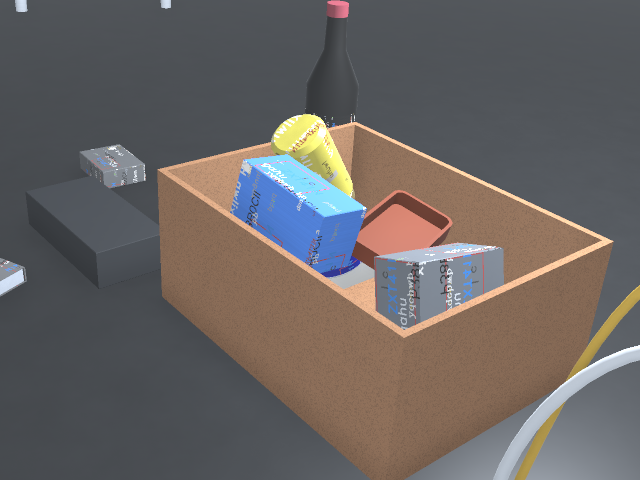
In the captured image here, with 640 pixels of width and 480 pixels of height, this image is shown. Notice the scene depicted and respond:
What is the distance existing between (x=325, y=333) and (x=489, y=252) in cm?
20.3

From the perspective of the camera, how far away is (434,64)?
198.5cm

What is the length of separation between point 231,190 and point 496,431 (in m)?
0.42

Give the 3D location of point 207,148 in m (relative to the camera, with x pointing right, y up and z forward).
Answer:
(-0.195, 0.158, 1.453)

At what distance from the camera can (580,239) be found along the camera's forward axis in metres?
0.88

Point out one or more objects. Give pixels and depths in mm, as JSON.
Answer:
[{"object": "tray", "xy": [399, 227], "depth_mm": 956}]

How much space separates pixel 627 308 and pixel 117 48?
164.9 cm

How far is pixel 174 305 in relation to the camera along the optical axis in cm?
100.9

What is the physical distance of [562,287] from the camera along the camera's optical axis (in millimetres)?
827

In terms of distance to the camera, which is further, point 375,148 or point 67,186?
point 67,186

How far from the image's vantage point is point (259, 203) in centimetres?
88.3

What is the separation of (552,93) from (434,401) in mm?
1248

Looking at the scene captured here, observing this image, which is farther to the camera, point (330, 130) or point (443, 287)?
point (330, 130)

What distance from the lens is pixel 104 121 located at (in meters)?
1.54

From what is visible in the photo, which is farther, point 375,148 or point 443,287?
point 375,148

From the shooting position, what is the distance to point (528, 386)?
2.846ft

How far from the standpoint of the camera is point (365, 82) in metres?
1.83

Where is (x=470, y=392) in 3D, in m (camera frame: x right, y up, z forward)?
(0.142, -0.144, 0.793)
